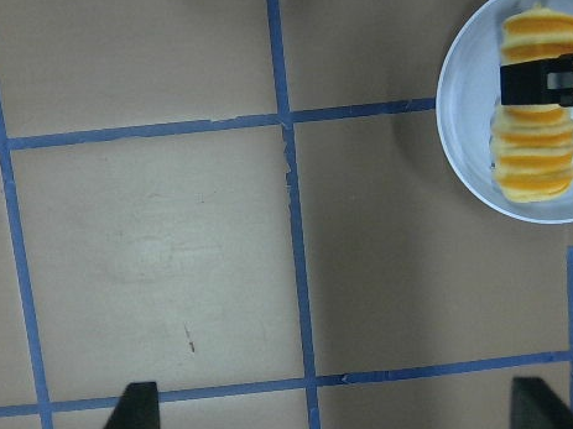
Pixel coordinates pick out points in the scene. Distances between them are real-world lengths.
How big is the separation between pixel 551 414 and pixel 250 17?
405mm

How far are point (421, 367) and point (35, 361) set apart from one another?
0.347m

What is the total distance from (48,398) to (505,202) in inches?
17.23

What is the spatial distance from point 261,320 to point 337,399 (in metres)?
0.102

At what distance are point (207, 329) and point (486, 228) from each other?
263mm

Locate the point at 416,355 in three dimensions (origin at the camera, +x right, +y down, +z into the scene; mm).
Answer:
(117, 127, 526)

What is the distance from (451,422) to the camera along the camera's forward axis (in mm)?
540

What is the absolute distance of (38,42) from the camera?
18.31 inches

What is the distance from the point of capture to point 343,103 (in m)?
0.481

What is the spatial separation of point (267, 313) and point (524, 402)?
0.386 m

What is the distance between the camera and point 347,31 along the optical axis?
0.469m

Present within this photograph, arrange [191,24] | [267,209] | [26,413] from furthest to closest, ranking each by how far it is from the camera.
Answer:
[26,413] → [267,209] → [191,24]

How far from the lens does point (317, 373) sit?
0.527 m

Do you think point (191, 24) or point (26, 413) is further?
point (26, 413)

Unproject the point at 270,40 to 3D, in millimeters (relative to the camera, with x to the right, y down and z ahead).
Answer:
(-13, -145, 469)

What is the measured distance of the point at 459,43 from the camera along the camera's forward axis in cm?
44.8

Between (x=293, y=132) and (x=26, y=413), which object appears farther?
(x=26, y=413)

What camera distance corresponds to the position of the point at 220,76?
1.554ft

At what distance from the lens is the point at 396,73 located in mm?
477

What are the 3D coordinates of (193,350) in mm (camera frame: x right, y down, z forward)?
(-83, 122, 522)

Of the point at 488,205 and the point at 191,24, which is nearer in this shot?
the point at 191,24

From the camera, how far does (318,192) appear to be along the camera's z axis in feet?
1.625

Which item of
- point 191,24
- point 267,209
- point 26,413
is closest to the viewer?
point 191,24
